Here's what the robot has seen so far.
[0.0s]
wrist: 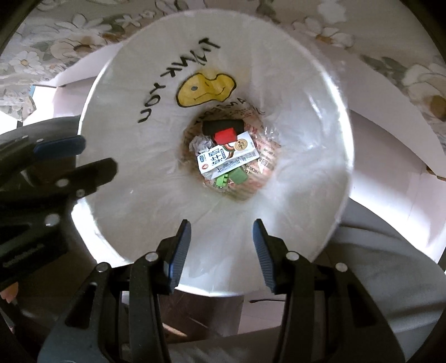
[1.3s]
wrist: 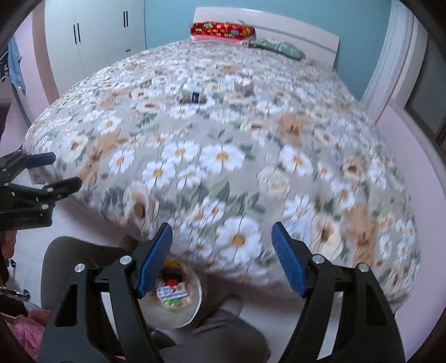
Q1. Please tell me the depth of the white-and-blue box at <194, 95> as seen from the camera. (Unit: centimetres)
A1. Close to 43.4 cm.

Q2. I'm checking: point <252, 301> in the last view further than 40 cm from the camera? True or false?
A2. True.

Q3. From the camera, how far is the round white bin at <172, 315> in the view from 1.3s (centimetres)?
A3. Roughly 50.5 cm from the viewpoint.

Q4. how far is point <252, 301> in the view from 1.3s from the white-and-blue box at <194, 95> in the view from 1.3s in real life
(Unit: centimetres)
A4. The distance is about 79.3 cm.

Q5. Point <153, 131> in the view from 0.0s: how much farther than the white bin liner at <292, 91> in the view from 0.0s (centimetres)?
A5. I'd say 12.5 cm.

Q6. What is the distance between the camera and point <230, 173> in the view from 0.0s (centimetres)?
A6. The depth is 35.7 cm.

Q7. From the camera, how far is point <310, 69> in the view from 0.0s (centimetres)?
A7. I'd say 8.1 cm.

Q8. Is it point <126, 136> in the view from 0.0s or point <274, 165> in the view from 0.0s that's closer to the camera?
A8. Point <126, 136> in the view from 0.0s is closest.

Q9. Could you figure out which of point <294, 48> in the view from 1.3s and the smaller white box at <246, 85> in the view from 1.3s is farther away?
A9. It would be point <294, 48> in the view from 1.3s.

